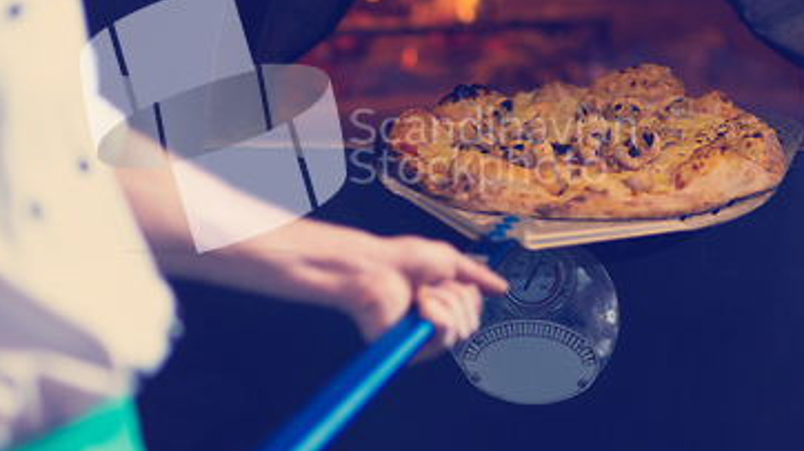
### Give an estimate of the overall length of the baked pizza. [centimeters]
32 centimetres

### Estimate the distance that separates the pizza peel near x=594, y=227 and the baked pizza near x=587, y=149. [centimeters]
10 centimetres

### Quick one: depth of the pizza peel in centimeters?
74 centimetres

